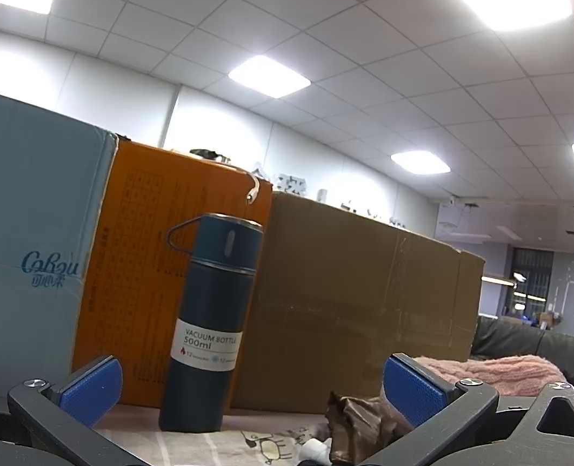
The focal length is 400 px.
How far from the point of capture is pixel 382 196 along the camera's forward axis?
5532mm

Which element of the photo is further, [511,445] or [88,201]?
[88,201]

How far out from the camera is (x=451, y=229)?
6.03 meters

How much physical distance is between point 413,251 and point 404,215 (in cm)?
542.9

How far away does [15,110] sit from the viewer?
27.2 centimetres

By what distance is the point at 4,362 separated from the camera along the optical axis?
273 millimetres

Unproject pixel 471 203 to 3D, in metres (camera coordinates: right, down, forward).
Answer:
(2.799, -0.481, 5.697)

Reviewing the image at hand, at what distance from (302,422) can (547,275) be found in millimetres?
7090

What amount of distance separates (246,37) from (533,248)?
5899 millimetres

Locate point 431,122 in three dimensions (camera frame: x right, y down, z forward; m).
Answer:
(1.433, -1.096, 3.720)

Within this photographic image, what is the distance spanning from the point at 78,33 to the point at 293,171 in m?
2.81

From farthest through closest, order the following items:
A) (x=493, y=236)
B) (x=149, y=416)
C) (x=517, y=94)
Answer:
(x=493, y=236) → (x=517, y=94) → (x=149, y=416)

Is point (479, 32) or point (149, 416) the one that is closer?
point (149, 416)

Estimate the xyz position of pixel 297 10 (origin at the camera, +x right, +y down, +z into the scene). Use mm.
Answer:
(95, -1528, 2474)

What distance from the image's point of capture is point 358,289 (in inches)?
21.11

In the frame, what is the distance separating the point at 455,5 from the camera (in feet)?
6.63

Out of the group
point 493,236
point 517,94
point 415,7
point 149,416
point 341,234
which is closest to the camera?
point 149,416

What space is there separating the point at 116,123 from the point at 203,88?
984 millimetres

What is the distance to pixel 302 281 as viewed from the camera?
0.50 metres

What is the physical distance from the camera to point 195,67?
138.56 inches

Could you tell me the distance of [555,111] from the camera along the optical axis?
2.75 metres

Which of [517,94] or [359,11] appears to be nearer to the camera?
[359,11]

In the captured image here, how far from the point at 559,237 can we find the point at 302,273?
6.82m
